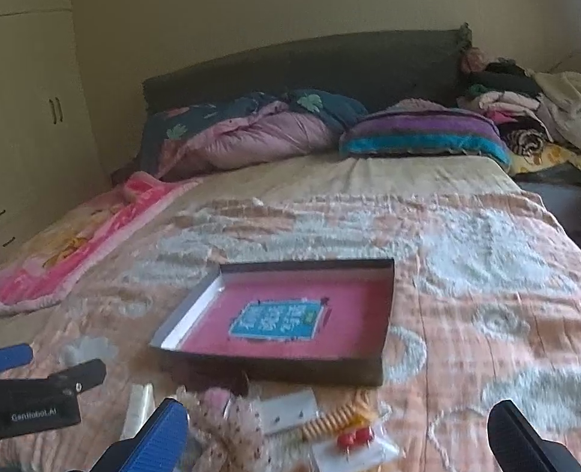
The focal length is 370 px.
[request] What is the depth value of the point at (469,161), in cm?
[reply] 116.3
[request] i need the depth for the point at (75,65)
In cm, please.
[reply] 251.1
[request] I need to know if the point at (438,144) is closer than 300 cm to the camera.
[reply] Yes.
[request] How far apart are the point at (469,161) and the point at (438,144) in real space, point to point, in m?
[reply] 0.141
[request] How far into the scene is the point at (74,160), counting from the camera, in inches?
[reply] 103.6
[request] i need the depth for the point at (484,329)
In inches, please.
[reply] 15.9
